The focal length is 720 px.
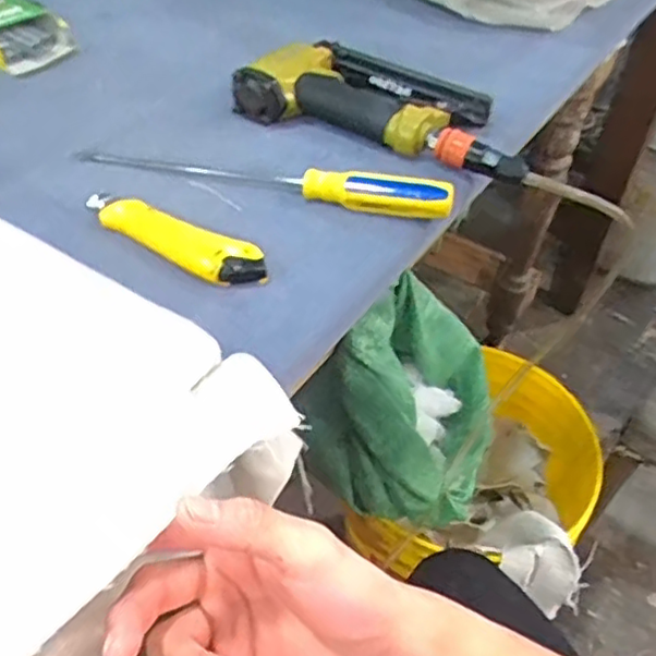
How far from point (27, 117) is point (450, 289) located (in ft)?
3.58

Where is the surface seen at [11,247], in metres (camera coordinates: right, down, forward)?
(-0.198, -0.050, 0.449)

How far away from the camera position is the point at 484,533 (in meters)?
0.94

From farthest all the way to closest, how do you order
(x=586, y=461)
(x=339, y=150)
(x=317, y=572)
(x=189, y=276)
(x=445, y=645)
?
(x=586, y=461) → (x=339, y=150) → (x=189, y=276) → (x=445, y=645) → (x=317, y=572)

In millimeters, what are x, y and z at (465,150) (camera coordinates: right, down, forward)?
(112, -144, 583)

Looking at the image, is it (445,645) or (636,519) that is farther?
(636,519)

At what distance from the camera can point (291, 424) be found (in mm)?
390

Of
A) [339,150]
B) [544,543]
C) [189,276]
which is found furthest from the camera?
[544,543]

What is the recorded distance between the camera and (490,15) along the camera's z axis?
819 mm

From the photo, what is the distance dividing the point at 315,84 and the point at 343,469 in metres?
0.38

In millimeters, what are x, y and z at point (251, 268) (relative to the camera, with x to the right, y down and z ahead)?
(-52, -40, 488)

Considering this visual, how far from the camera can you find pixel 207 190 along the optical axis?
0.56m

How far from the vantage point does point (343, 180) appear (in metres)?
0.54

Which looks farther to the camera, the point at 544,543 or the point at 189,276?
the point at 544,543

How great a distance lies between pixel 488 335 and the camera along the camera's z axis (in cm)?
157.8

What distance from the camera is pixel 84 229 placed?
0.53 m

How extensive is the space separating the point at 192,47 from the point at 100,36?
95 mm

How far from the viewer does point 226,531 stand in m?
0.30

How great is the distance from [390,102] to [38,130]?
31.1 centimetres

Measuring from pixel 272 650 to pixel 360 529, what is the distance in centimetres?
56.7

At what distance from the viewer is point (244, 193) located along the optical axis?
0.56m

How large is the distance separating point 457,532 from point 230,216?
578mm

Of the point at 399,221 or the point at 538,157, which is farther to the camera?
the point at 538,157
